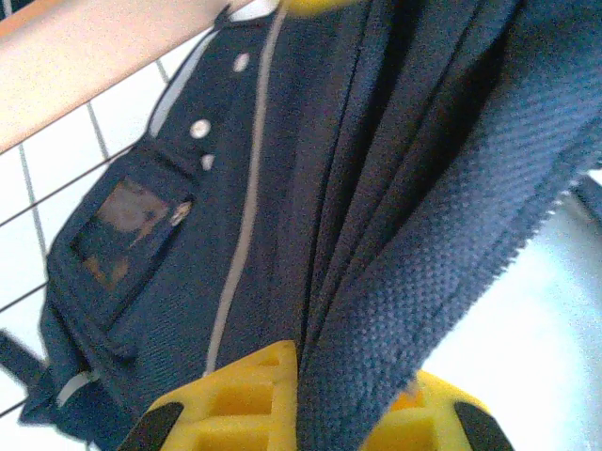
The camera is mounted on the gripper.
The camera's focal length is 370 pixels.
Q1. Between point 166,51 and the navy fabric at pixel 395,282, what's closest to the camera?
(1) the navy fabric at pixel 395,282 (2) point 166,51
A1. (1) the navy fabric at pixel 395,282

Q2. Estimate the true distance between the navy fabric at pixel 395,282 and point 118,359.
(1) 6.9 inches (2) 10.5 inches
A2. (2) 10.5 inches

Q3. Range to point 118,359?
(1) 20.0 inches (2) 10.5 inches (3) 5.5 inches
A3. (2) 10.5 inches

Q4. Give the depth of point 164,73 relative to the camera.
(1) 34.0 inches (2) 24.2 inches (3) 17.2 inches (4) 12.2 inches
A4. (3) 17.2 inches

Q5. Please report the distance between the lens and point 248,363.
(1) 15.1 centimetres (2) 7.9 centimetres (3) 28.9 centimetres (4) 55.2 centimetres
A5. (2) 7.9 centimetres

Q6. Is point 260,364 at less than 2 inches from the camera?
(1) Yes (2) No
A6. (2) No

